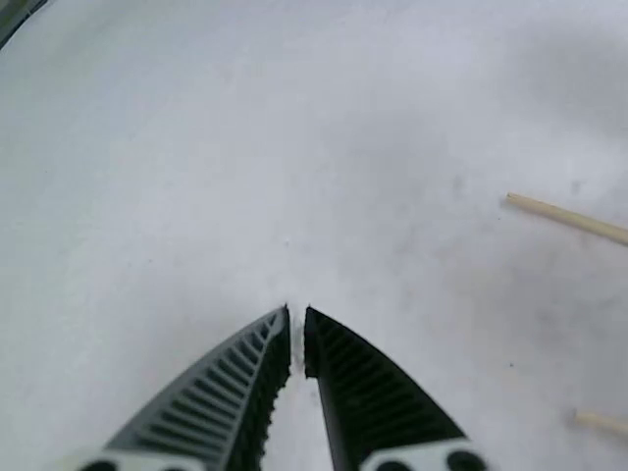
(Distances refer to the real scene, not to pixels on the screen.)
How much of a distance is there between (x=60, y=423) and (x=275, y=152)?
0.544ft

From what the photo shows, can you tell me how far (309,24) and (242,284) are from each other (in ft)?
0.585

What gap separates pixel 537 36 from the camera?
9.80 inches

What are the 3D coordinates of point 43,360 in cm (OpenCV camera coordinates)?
(-12.5, 6.3, 21.5)

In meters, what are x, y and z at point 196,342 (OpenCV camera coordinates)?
(-0.049, 0.052, 0.204)

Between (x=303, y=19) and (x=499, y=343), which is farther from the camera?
(x=303, y=19)

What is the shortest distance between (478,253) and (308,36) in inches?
6.85

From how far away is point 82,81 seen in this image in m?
0.305

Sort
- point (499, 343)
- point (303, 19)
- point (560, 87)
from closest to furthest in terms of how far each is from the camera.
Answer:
point (499, 343) → point (560, 87) → point (303, 19)

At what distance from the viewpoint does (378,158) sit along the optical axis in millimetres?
232

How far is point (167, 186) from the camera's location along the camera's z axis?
250 mm

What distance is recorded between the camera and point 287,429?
0.181 metres

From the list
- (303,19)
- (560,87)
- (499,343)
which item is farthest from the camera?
(303,19)

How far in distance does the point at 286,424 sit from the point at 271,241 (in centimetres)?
8.3

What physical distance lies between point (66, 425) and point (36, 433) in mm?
15

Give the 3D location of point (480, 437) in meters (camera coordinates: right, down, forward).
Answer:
(0.066, 0.077, 0.167)

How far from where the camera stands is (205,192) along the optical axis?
0.796 feet

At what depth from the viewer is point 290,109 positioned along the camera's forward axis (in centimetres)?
25.9

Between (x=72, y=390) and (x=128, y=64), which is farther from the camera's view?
(x=128, y=64)

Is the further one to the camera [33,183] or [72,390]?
[33,183]

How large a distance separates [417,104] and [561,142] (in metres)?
0.073

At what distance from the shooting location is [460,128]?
231 mm

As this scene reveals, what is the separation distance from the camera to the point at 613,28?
0.242 metres
